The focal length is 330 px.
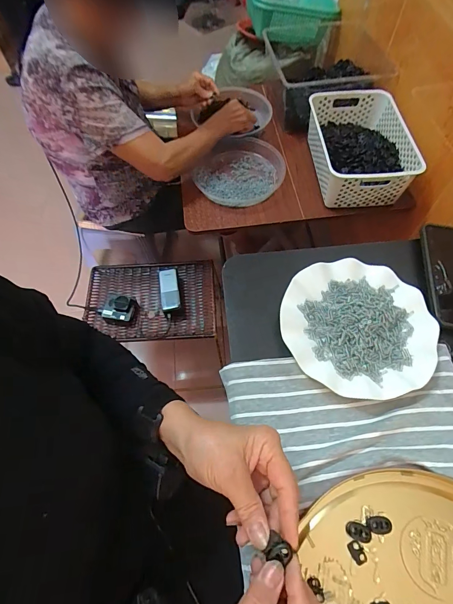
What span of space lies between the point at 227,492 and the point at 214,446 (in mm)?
36

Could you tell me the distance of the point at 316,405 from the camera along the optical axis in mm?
381

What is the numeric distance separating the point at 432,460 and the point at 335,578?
0.151m

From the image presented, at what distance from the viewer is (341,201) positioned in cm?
78.3

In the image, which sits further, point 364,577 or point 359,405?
point 359,405

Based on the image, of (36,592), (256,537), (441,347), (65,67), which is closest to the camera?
(256,537)

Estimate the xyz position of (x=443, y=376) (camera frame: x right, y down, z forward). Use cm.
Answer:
(25.6, 8.8, 38.6)

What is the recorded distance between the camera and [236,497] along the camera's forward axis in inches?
10.58

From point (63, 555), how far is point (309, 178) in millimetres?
841

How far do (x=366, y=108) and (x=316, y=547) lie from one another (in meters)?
0.993

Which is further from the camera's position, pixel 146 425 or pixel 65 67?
pixel 65 67

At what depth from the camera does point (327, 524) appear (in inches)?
12.73

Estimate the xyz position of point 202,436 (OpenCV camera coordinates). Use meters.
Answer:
(-0.021, 0.120, 0.292)

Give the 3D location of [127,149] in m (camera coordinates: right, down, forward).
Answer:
(-0.225, -0.346, 0.744)

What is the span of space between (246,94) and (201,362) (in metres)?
0.906

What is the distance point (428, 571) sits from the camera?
0.996 ft

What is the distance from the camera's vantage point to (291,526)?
258 millimetres

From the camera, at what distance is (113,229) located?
107.4cm

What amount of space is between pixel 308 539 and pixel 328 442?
9.3cm

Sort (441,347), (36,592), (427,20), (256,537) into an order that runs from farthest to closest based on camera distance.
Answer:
(427,20)
(441,347)
(36,592)
(256,537)

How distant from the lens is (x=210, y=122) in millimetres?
839

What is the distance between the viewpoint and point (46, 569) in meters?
0.307

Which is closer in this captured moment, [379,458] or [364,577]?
[364,577]
